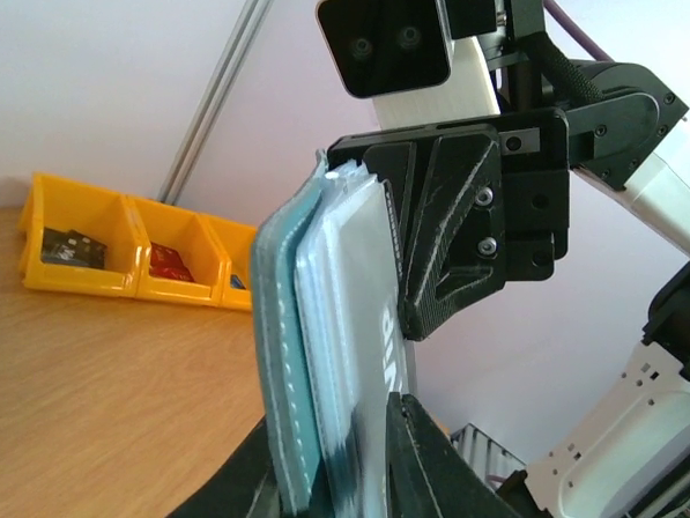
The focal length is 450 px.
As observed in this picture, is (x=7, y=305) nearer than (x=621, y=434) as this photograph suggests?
No

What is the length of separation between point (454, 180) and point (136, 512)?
0.397m

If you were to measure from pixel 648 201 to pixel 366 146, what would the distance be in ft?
0.677

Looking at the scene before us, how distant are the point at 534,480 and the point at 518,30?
42.9cm

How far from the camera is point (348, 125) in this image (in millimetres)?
782

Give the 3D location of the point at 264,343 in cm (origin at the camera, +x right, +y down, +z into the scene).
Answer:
(-1.1, 1.2, 6.2)

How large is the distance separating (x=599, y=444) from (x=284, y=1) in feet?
2.599

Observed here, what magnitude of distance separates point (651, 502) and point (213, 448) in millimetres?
693

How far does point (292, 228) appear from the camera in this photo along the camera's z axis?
0.222 ft

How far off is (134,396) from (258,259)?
0.490 metres

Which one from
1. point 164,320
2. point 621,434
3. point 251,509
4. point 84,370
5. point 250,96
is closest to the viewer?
point 251,509

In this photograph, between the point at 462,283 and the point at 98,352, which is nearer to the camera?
the point at 462,283

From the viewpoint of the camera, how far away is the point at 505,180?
19.0 centimetres

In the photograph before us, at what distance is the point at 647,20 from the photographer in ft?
2.037

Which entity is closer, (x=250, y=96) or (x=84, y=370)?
(x=84, y=370)

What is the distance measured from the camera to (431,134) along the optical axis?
0.578 ft

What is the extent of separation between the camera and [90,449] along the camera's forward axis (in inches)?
16.01

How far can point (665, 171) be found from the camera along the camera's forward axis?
272 mm

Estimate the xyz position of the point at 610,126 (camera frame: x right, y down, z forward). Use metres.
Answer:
(0.141, -0.070, 0.238)

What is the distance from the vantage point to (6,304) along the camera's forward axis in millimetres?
487

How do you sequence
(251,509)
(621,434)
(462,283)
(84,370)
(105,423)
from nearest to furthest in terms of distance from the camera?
(251,509) < (462,283) < (621,434) < (105,423) < (84,370)

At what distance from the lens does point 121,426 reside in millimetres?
443

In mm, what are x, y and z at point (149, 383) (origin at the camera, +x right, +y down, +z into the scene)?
(-219, 139, 505)
